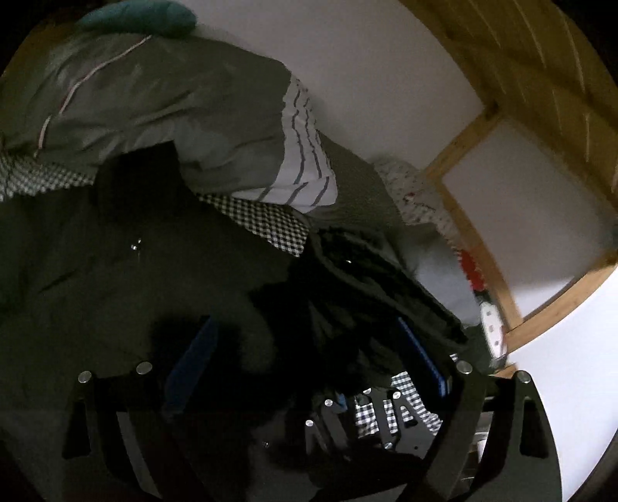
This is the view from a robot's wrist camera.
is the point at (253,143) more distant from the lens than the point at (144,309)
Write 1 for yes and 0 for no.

1

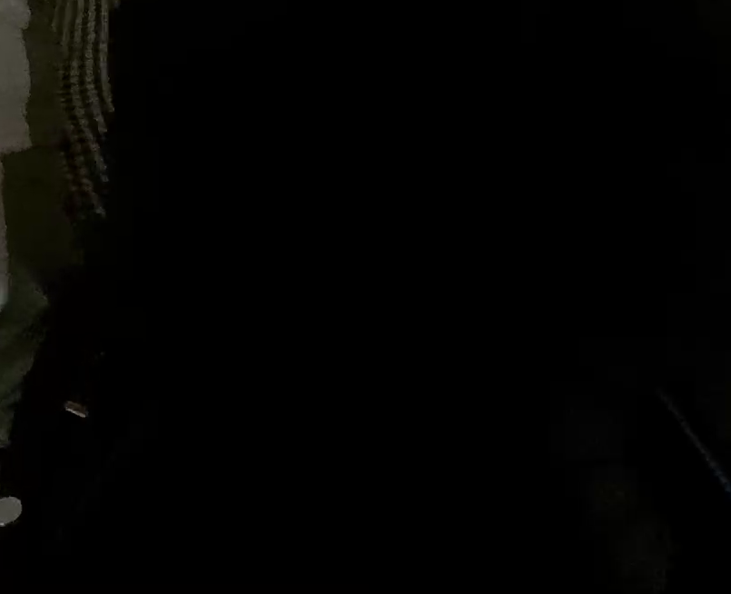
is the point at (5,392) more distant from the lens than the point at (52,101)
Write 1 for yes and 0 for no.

0

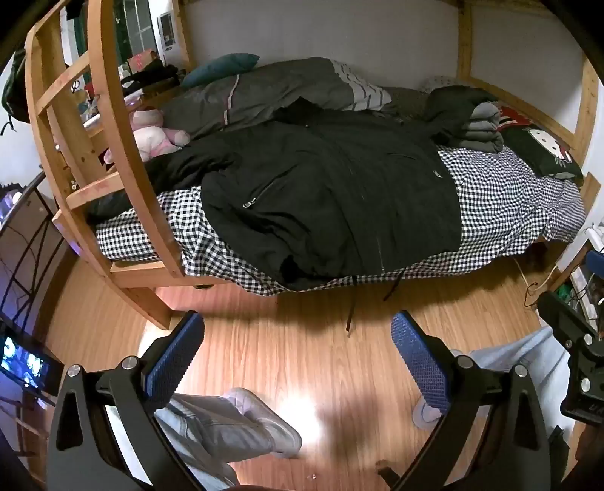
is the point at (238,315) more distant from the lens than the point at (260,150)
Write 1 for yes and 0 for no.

1

